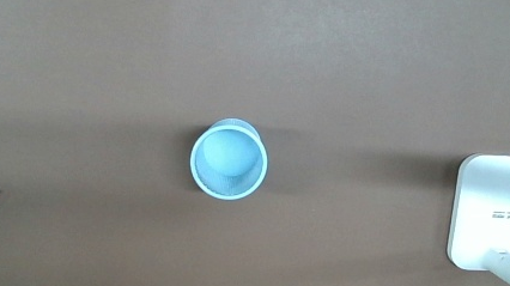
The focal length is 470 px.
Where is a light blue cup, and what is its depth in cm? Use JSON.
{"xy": [229, 157], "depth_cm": 63.0}
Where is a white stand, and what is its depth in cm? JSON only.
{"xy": [499, 189], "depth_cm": 63.3}
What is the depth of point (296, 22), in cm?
60.2
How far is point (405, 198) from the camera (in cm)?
65.4
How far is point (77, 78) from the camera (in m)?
0.616
